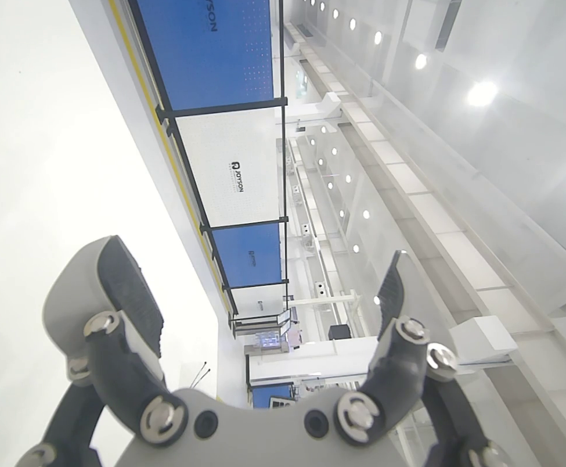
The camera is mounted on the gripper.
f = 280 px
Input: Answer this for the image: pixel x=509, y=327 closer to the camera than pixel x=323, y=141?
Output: yes
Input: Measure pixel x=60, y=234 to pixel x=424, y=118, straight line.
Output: ~4.8 m
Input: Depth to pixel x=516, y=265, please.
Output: ~3.2 m
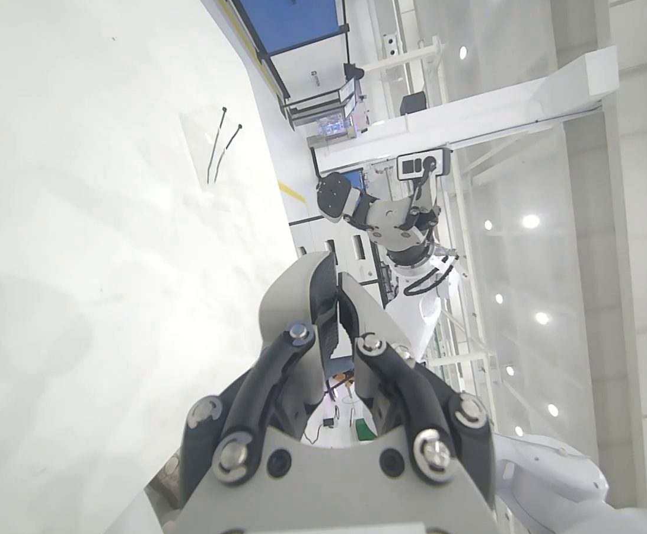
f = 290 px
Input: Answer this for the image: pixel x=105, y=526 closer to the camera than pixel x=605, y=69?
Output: yes
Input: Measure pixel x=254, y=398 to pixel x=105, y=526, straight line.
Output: ~0.2 m
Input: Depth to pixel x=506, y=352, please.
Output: ~4.4 m
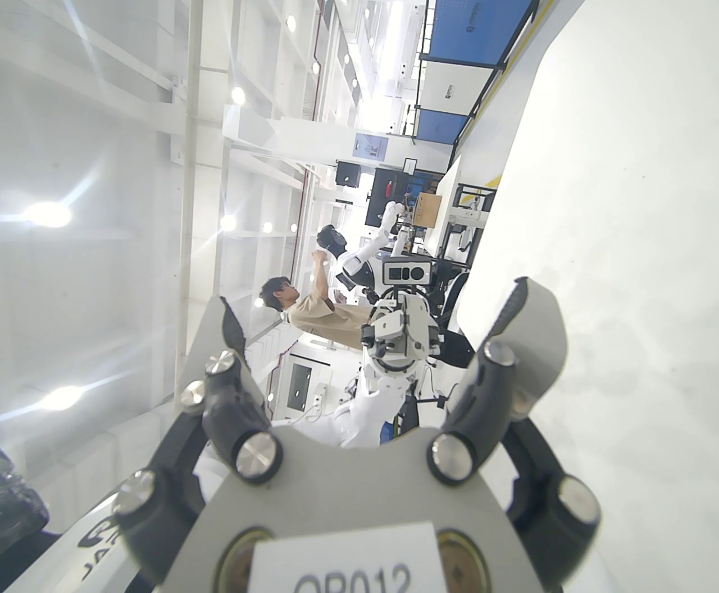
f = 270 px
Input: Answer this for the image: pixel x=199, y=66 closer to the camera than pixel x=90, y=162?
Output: no
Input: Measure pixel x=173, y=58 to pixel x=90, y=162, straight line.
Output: ~1.7 m
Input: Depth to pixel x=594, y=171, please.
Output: ~0.3 m
